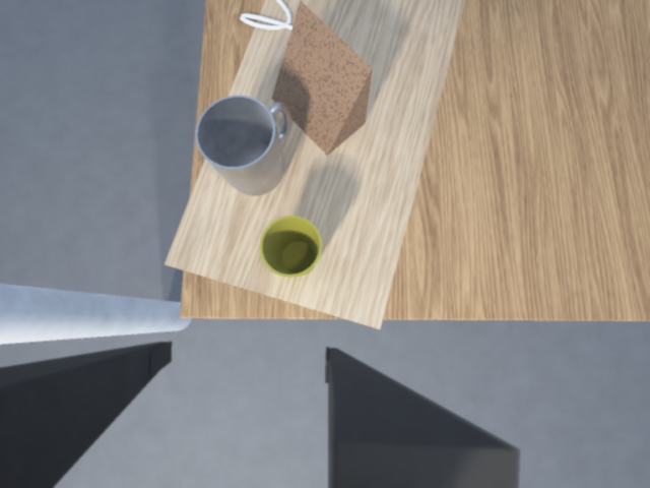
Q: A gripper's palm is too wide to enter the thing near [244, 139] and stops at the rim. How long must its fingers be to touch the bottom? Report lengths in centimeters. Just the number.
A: 10
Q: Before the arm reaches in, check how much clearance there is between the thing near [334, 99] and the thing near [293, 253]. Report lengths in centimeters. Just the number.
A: 12
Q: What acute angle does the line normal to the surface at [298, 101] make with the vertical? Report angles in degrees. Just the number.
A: 59
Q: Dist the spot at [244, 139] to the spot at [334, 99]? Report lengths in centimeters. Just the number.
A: 13
